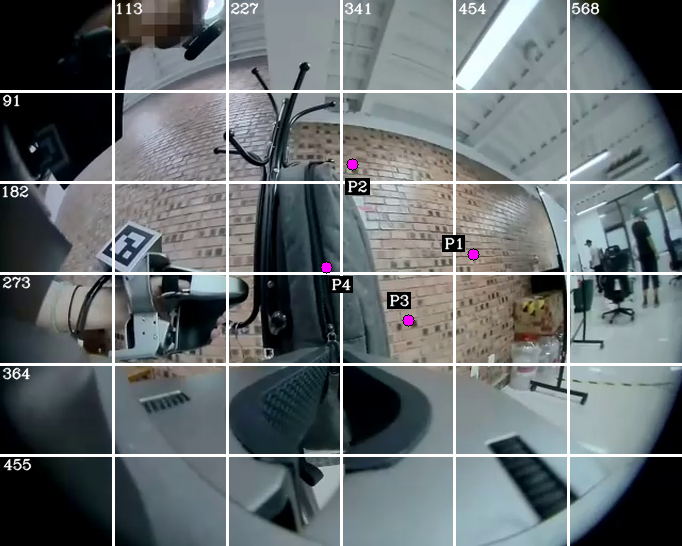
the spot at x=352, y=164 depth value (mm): 1007
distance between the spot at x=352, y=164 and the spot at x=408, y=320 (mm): 1084
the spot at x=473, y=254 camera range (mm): 1047
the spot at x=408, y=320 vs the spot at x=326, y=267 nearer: spot at x=326, y=267
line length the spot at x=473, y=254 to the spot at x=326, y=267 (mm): 1403
